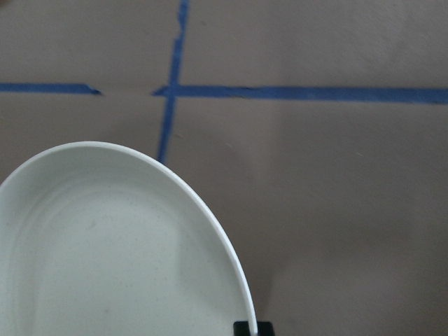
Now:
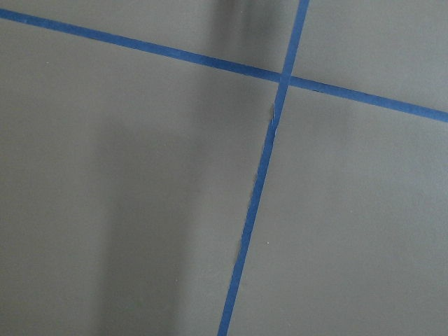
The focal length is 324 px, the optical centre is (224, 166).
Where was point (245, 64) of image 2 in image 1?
out of view
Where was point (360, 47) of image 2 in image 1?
out of view
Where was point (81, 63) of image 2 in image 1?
[395, 141]
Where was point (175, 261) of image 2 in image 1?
out of view
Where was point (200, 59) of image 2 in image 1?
out of view
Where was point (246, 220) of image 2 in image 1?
out of view
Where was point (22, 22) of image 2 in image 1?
[286, 96]
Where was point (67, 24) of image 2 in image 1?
[360, 85]
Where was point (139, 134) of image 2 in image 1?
out of view
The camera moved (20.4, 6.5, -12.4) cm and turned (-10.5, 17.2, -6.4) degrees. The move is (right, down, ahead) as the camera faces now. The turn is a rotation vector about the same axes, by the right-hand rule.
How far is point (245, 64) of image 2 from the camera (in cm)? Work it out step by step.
Same point in image 1: out of view, so can't triangulate
Estimated depth ≈ 34.9 cm
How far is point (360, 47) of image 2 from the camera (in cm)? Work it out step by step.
Same point in image 1: out of view, so can't triangulate
Estimated depth ≈ 34.6 cm
